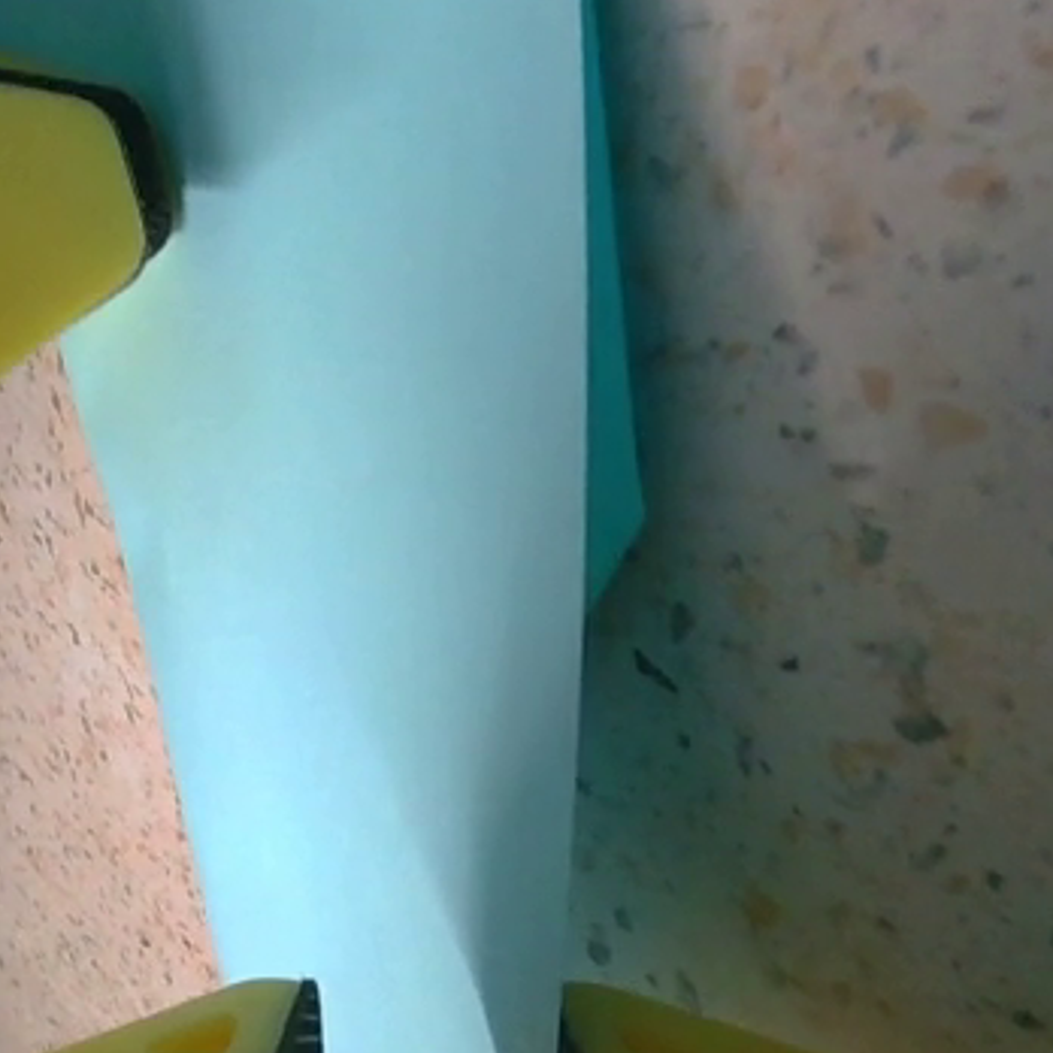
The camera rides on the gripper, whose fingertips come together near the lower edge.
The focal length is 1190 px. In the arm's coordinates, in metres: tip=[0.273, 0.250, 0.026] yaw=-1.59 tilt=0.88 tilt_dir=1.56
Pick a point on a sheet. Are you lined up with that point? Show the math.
Sheet: pixel (337, 403)
Where the gripper would land if it went straight down: (568, 939)
Error right in the image ≈ -0.033 m
Error up in the image ≈ 0.039 m
Image right, in the arm's axes = (cos(yaw), sin(yaw)) = (cos(-1.59), sin(-1.59)) = (-0.019, -1.000)
Image up, in the arm's axes = (-sin(yaw), cos(yaw)) = (1.000, -0.019)
Move = error right × image right + error up × image up = -0.033 × (-0.019, -1.000) + 0.039 × (1.000, -0.019) = (0.040, 0.032) m
Target = tip + move = (0.273, 0.250) + (0.040, 0.032) = (0.313, 0.282) m
Distance to move = √(0.040² + 0.032²) = 0.051 m
Lined up (within 0.02 m)? 0.051 ≥ 0.02, so no
